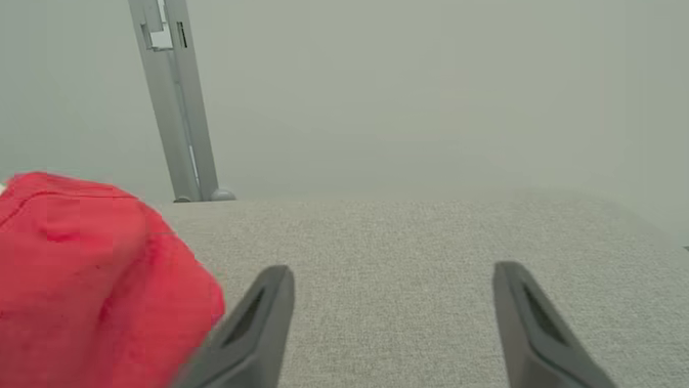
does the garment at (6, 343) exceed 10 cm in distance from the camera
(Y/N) Y
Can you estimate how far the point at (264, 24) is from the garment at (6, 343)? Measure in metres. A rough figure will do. About 0.65 m
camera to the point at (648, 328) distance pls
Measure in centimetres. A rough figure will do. About 31 cm
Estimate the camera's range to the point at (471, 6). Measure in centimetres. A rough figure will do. About 76 cm
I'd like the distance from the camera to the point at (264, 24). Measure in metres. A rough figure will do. About 0.77 m
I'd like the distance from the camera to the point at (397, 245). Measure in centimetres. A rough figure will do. About 41 cm
